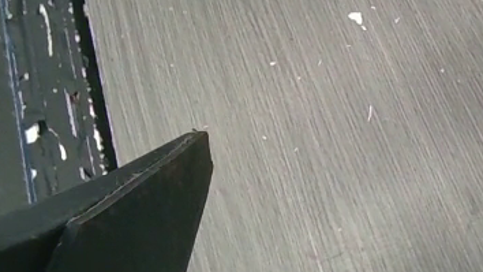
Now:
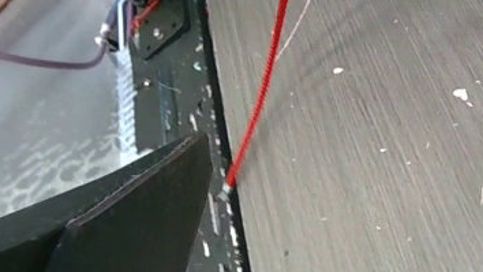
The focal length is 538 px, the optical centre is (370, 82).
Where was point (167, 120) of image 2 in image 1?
[7, 8]
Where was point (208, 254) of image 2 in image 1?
[65, 158]
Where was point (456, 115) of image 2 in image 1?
[349, 37]
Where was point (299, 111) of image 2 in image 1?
[180, 15]
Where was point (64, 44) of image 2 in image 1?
out of view
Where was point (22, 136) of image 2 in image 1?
out of view
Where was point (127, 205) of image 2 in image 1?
on the gripper
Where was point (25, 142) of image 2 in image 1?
out of view
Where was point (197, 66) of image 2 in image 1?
out of view
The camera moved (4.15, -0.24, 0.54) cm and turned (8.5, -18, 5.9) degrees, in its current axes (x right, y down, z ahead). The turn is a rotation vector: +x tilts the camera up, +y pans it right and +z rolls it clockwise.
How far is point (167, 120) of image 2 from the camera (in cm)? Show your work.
Same point in image 1: (7, 8)
Lens distortion: too large to triangulate
Depth ~ 50.0 cm
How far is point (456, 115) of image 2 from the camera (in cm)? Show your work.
Same point in image 1: (349, 37)
Lens distortion: small
Corrected for the turn = (349, 37) rotated by (-8.5, 18, -5.9) degrees = (521, 111)
Shift in x = 521 - 456 = 65 px
Pixels from centre = 521 - 370 = 151 px
Depth = (focal length * move right - pixels from centre * move ahead) / shift = (538 * 4.15 - 151 * 0.54) / 65 = (2232.7 - 81.54) / 65 = 2151.16 / 65 = 33.1 cm
